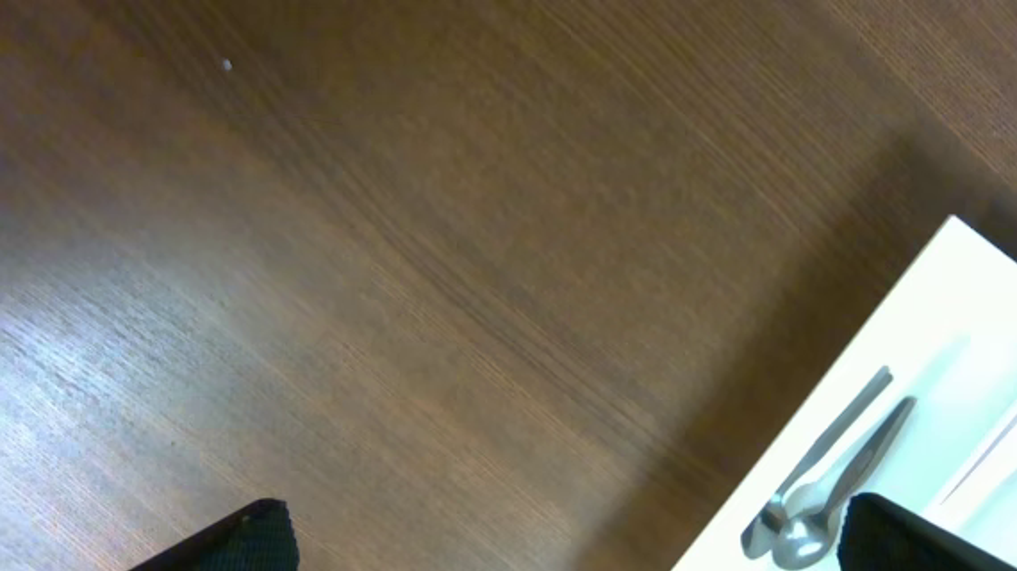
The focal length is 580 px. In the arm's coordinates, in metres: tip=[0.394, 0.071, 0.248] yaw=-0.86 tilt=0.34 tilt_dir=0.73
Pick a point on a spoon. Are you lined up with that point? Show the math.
Spoon: pixel (807, 536)
Going straight down, the gripper lands at: (574, 329)
Gap right in the image: about 0.144 m
Gap up in the image: about -0.125 m
Image right, in the arm's axes = (cos(yaw), sin(yaw)) = (cos(-0.86), sin(-0.86)) = (0.652, -0.758)
Image up, in the arm's axes = (-sin(yaw), cos(yaw)) = (0.758, 0.652)
Move = gap right * image right + gap up * image up = 0.144 * (0.652, -0.758) + (-0.125) * (0.758, 0.652) = (-0.001, -0.191) m
New position = tip + move = (0.394, 0.071) + (-0.001, -0.191) = (0.393, -0.120) m
Distance to move = sqrt((-0.001)^2 + (-0.191)^2) = 0.191 m
Lined up (within 0.02 m)? 0.191 >= 0.02, so no
